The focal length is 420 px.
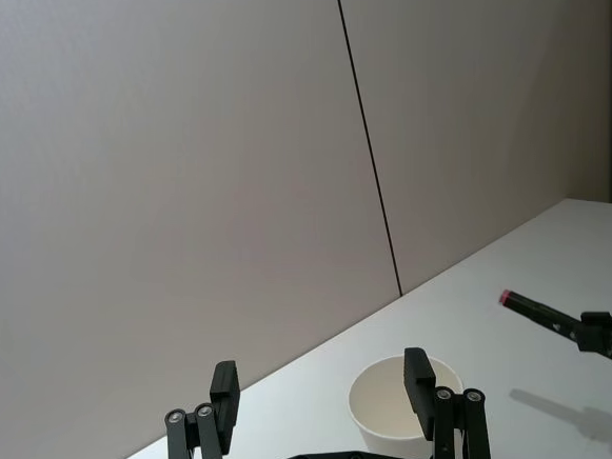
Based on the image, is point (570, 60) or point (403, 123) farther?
point (570, 60)

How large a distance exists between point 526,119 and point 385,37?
1.097ft

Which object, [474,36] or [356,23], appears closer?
[356,23]

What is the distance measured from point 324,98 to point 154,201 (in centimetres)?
24.1

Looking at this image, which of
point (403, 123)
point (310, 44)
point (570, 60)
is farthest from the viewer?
point (570, 60)

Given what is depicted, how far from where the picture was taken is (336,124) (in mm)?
533

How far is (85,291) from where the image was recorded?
422 millimetres

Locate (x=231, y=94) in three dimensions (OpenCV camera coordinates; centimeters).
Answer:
(-8.3, -15.0, 45.8)

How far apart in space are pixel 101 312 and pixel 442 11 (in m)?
0.587

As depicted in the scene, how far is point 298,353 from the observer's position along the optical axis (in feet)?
1.865

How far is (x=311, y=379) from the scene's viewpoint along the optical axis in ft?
1.658

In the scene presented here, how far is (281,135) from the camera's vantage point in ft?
1.634

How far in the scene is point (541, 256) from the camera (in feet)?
2.132

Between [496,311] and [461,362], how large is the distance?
0.369 feet

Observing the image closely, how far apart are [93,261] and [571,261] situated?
2.135 feet

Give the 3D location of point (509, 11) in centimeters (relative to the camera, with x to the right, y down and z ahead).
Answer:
(31.8, -34.2, 64.5)

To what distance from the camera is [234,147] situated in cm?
47.2

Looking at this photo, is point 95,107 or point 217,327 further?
point 217,327

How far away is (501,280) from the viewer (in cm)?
61.2

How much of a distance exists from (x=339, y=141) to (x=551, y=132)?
469 millimetres

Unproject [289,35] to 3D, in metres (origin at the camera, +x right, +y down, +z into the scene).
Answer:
(-0.020, -0.225, 0.479)

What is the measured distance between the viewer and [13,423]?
16.17 inches

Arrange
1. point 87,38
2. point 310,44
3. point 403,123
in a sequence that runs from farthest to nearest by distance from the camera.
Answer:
point 403,123
point 310,44
point 87,38
